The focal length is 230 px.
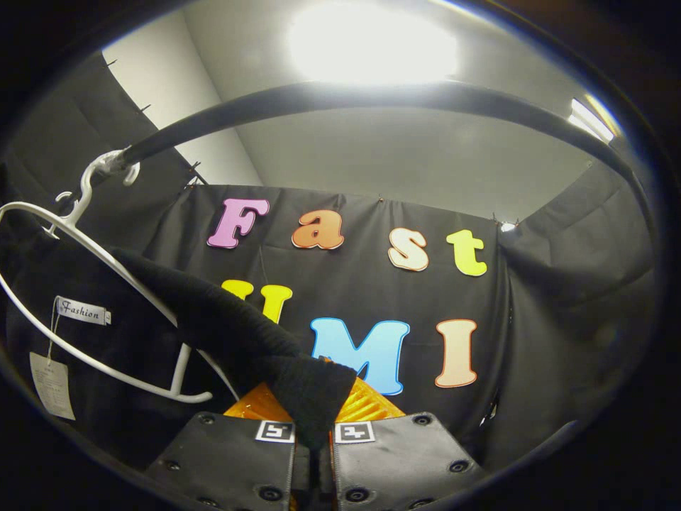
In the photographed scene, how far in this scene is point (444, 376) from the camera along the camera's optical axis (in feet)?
1.934

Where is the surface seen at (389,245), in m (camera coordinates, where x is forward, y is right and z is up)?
(0.940, 0.205, 0.046)

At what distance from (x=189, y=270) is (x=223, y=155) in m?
1.674

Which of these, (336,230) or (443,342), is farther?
(336,230)

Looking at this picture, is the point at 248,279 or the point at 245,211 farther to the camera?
the point at 245,211

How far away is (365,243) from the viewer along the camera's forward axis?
94.7 cm

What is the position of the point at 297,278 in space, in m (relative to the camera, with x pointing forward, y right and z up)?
(0.841, -0.161, -0.099)

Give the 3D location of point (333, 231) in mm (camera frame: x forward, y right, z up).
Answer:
(980, -31, 117)

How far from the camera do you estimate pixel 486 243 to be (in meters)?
0.931

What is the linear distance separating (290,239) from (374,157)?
66.08 inches

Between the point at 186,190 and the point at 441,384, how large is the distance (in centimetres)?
163.0

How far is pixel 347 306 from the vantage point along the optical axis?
775 millimetres

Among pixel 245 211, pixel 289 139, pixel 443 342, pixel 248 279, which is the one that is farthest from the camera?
pixel 289 139

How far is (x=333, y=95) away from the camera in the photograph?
8.0 centimetres

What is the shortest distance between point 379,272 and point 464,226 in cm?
56.2

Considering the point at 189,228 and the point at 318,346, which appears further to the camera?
the point at 189,228

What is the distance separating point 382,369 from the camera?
634mm

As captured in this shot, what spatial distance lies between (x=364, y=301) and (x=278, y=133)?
2143mm

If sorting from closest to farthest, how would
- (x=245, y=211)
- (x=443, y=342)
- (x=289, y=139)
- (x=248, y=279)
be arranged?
(x=443, y=342), (x=248, y=279), (x=245, y=211), (x=289, y=139)

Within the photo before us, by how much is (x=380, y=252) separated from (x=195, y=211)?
3.149 feet

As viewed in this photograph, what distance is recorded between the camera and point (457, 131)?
161.2 cm

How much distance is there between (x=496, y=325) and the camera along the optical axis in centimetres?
67.2

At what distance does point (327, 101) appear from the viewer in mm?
83
